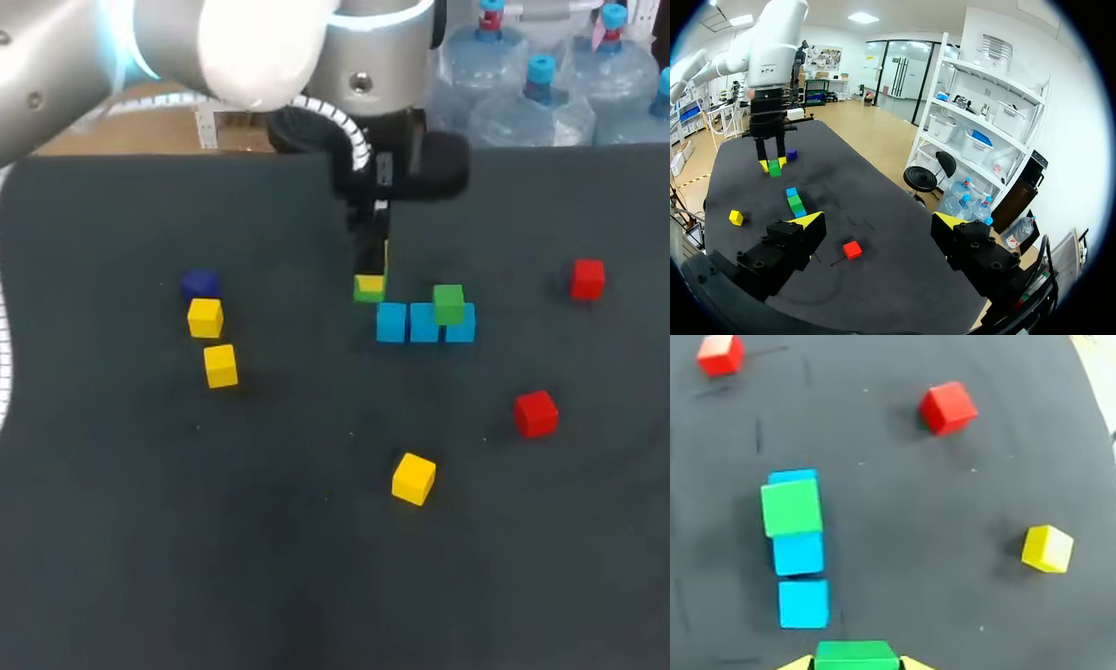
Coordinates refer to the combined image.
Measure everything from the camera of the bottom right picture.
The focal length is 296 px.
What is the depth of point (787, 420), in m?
0.219
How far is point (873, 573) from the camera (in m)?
0.218
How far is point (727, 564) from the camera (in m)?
0.213
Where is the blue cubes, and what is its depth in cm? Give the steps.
Pixel: (803, 605)
Endpoints: (778, 604), (829, 604)
Apparent size = 829 − 778 = 51 px
Real size ≈ 3.3 cm
Depth = focal length × real size ÷ apparent size = 296 × 3.3 ÷ 51 = 19.2 cm
